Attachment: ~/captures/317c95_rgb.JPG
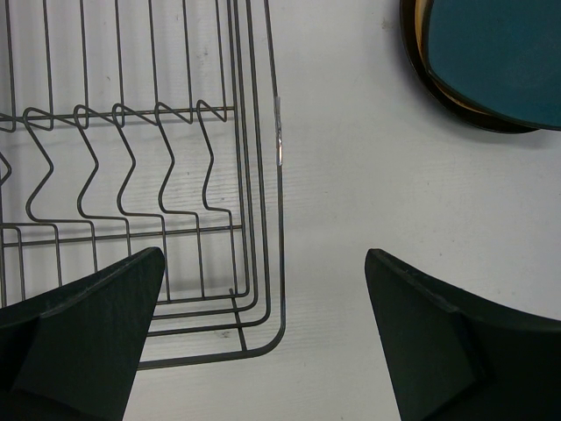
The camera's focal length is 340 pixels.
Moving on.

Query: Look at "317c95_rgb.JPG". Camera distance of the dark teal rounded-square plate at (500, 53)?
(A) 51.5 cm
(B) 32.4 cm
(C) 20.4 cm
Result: B
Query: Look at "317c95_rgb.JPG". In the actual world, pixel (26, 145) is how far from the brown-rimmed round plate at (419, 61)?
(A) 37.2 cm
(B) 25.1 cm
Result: A
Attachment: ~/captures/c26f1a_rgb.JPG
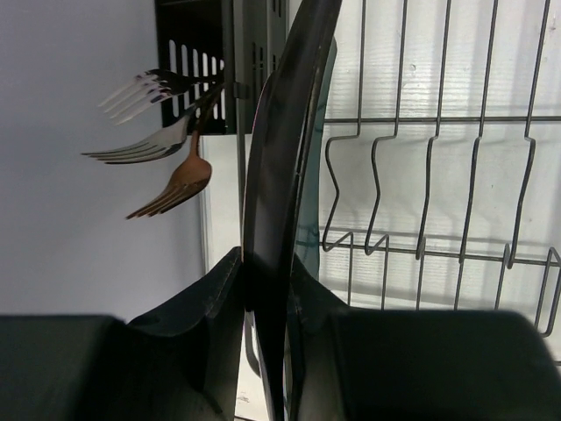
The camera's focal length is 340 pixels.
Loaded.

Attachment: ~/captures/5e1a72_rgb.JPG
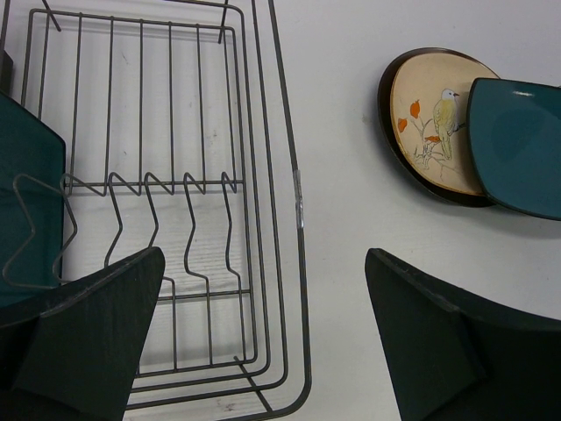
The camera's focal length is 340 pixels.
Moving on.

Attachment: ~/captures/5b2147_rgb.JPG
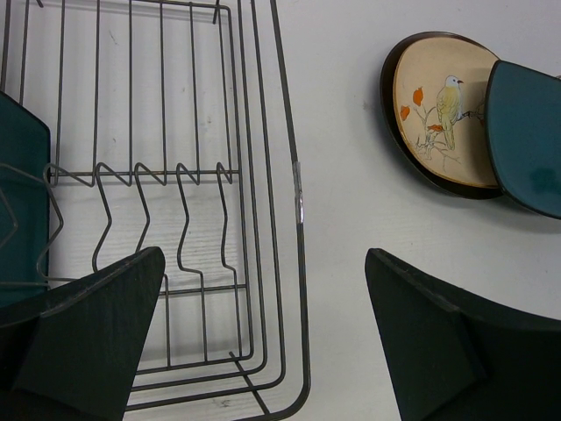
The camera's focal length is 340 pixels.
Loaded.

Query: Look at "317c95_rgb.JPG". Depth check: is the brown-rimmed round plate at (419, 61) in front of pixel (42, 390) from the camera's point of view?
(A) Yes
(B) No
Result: B
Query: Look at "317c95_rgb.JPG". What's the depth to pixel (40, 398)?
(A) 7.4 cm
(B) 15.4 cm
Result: A
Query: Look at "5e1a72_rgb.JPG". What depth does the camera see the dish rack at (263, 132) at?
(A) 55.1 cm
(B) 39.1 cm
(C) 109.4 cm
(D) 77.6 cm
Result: B
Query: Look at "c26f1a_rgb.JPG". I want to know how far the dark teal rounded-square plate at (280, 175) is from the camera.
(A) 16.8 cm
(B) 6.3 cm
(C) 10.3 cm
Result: C
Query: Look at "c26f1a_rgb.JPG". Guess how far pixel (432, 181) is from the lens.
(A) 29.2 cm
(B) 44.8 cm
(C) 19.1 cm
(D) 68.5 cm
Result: A
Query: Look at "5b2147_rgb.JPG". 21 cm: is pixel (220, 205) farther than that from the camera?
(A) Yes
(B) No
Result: A
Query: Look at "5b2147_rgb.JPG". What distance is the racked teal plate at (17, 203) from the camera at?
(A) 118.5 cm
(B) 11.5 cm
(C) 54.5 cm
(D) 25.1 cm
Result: D
